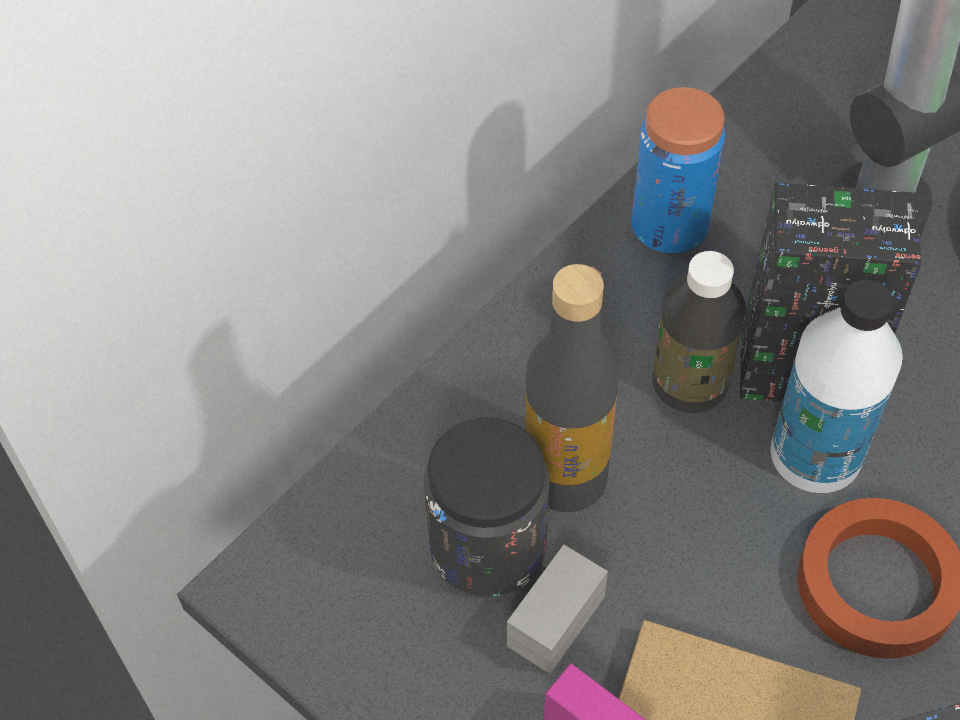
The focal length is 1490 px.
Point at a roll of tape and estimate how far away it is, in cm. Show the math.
Pixel: (852, 621)
Edge pixels: (879, 498), (879, 657)
Size in the image = 657 - 498 = 159 px
Real size ≈ 11.1 cm
Depth = focal length * real size / size in the image = 1490 * 11.1 / 159 = 104.0 cm
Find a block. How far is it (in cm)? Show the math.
Pixel: (556, 609)
Edge pixels: (523, 655), (589, 561)
Size in the image = sqrt((589 - 523)^2 + (655 - 561)^2) = 115 px
Real size ≈ 7.6 cm
Depth = focal length * real size / size in the image = 1490 * 7.6 / 115 = 98.5 cm
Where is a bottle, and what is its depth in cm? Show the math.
Pixel: (573, 392)
Edge pixels: (526, 386), (617, 389)
Size in the image = sqrt((617 - 526)^2 + (389 - 386)^2) = 91 px
Real size ≈ 5.8 cm
Depth = focal length * real size / size in the image = 1490 * 5.8 / 91 = 95.0 cm
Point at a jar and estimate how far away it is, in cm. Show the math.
Pixel: (677, 169)
Edge pixels: (637, 165), (717, 174)
Size in the image = sqrt((717 - 637)^2 + (174 - 165)^2) = 81 px
Real size ≈ 6.0 cm
Depth = focal length * real size / size in the image = 1490 * 6.0 / 81 = 110.4 cm
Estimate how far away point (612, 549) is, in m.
1.044
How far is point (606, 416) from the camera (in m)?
0.971
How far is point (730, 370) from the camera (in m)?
1.080
